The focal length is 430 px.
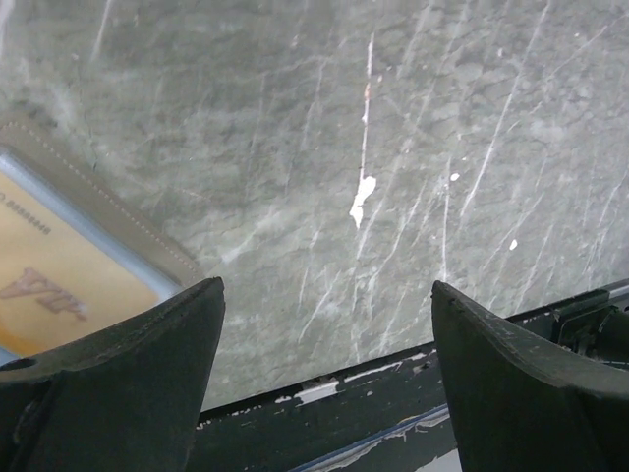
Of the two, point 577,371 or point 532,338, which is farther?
point 532,338

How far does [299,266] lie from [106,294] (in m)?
0.105

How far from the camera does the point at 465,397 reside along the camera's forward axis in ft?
0.348

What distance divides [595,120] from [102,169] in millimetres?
413

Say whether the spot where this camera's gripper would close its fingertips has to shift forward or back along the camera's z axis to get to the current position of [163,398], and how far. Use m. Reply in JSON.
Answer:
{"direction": "back", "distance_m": 0.047}

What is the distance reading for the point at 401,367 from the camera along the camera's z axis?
0.328 m

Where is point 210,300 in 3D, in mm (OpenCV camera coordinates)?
(-33, 20, 137)

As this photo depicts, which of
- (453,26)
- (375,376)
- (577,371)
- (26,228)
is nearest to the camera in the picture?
(577,371)

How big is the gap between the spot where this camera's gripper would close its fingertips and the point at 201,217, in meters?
0.098

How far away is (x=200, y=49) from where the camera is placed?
7.88 inches

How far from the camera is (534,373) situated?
0.070 meters

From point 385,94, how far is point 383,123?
0.67 inches

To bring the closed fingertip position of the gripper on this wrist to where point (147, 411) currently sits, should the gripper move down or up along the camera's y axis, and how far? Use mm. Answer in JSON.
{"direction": "down", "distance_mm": 20}

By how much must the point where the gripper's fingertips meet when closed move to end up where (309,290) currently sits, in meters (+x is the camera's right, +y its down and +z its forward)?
(-0.007, 0.016, 0.117)

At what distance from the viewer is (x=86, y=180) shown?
0.184 metres

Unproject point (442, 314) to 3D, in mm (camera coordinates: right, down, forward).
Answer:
(40, 24, 130)

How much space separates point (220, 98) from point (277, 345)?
0.147 m

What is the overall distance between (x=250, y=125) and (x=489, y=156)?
0.195 metres

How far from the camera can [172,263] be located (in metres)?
0.211

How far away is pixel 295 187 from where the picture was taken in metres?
0.243

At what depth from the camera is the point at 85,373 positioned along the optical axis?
0.241 ft

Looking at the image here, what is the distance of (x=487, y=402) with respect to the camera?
3.49 inches

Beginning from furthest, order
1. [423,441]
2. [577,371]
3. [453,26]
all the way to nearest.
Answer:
1. [423,441]
2. [453,26]
3. [577,371]

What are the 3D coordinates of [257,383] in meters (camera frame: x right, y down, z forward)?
(-0.034, 0.091, 0.264)

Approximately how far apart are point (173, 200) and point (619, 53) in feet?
1.375

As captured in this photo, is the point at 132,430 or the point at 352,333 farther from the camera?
the point at 352,333

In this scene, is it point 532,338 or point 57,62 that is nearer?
point 532,338
